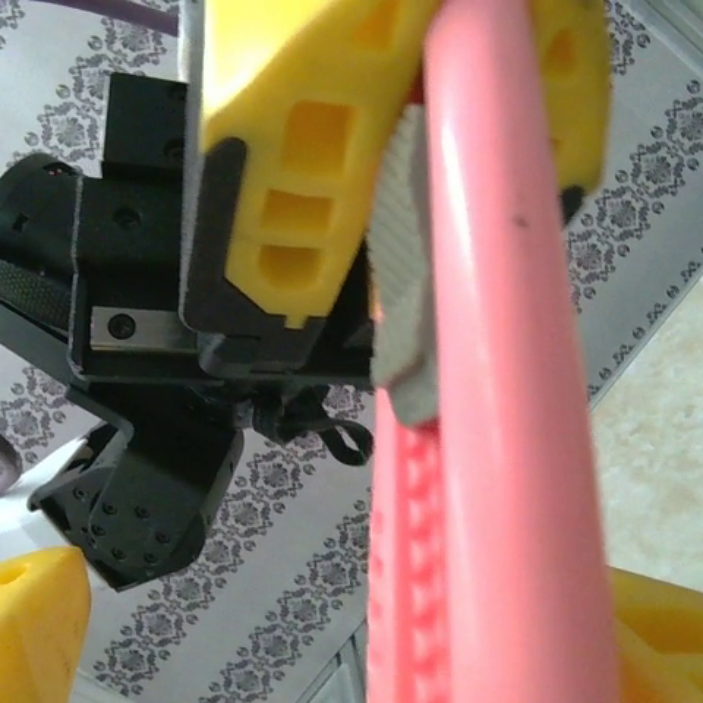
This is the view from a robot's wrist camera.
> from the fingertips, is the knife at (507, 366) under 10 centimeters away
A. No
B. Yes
B.
